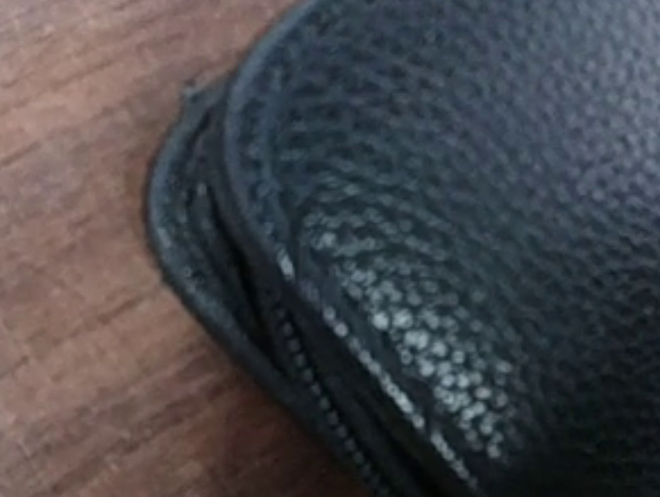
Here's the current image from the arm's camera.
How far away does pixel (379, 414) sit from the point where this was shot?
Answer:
About 0.073 m
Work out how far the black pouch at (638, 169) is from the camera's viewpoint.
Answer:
About 0.079 m
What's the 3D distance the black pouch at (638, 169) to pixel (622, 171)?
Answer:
About 0.002 m
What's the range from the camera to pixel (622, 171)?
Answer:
About 0.078 m
